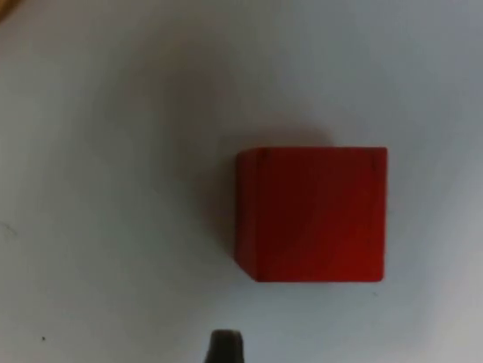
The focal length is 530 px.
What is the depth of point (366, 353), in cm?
24.5
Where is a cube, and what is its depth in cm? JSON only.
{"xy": [311, 215], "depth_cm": 18.9}
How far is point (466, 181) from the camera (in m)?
0.245
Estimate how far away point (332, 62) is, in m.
0.237
